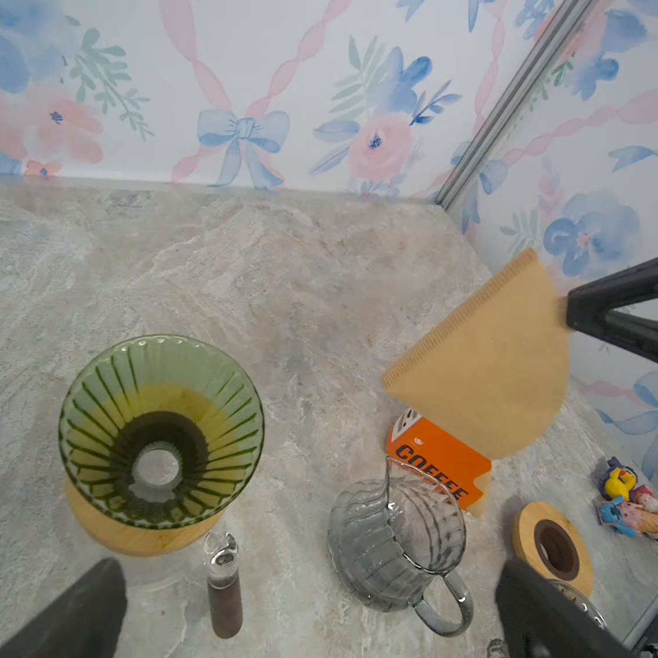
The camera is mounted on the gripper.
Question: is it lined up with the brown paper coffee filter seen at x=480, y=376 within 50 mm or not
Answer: Nope.

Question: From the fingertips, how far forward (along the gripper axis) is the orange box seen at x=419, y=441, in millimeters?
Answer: 276

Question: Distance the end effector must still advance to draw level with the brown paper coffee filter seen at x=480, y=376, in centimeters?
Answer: 12.2

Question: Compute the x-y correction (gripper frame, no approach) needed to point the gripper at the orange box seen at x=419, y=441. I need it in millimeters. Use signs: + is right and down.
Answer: 116, 181

